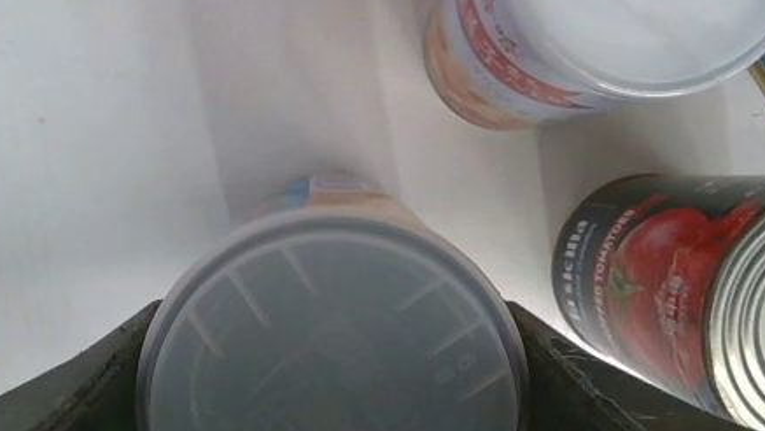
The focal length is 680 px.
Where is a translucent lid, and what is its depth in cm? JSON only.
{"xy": [331, 368], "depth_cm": 11.6}
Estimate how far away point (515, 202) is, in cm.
26.4
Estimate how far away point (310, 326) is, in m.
0.115
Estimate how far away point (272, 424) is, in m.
0.116
